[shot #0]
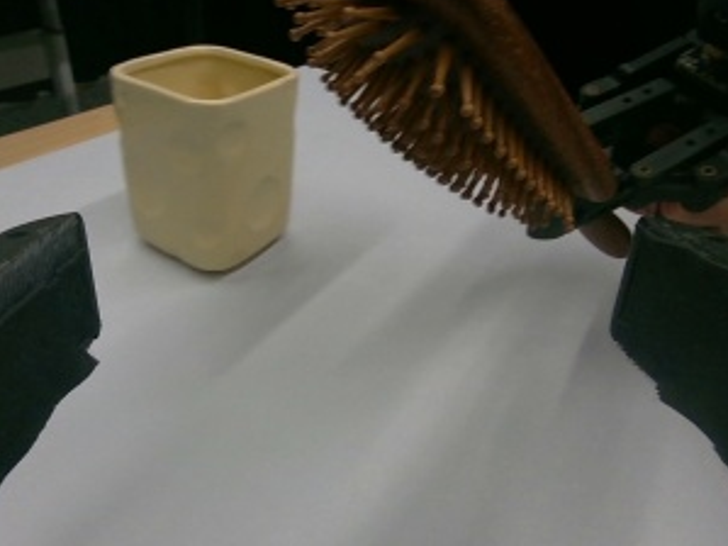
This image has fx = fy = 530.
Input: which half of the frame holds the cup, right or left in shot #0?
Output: Left.
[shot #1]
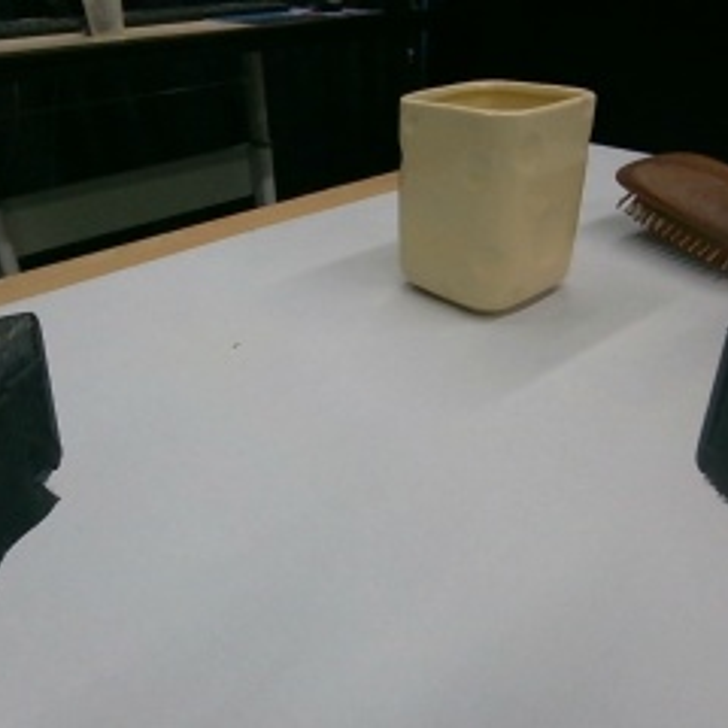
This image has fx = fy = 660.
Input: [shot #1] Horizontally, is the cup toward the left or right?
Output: Right.
